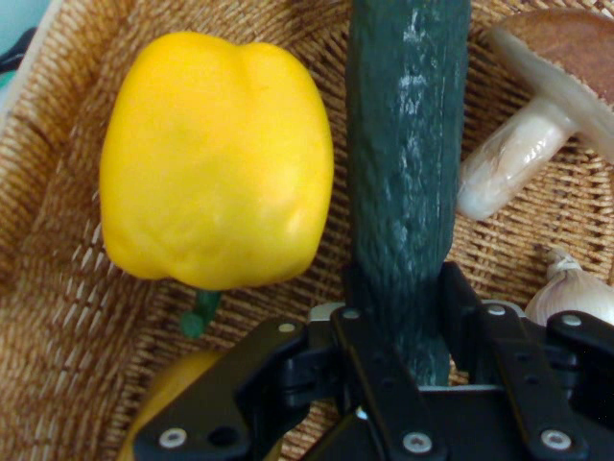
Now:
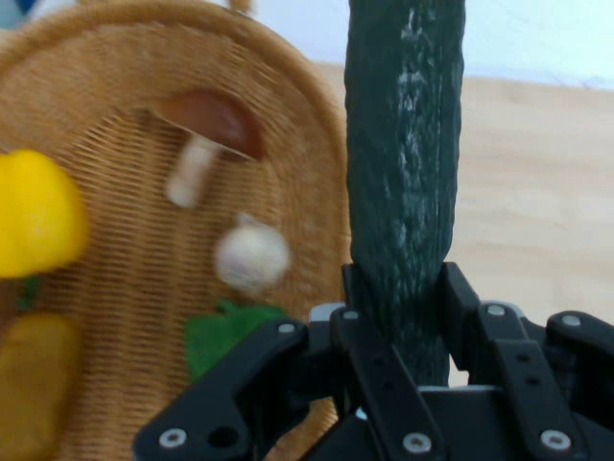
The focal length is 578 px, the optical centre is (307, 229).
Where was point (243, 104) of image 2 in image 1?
out of view
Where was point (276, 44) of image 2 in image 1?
out of view
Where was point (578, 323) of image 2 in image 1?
on the gripper
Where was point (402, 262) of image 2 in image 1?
moved
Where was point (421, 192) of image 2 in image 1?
moved
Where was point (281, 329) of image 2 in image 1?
on the gripper
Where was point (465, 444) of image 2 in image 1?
on the gripper
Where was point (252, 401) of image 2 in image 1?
on the gripper
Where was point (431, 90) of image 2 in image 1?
moved
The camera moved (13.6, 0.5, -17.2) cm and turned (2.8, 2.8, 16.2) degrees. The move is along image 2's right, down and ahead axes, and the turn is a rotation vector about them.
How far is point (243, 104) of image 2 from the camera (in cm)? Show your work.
Same point in image 1: out of view, so can't triangulate
Depth ≈ 38.8 cm
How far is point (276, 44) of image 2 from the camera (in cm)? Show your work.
Same point in image 1: out of view, so can't triangulate
Depth ≈ 38.1 cm
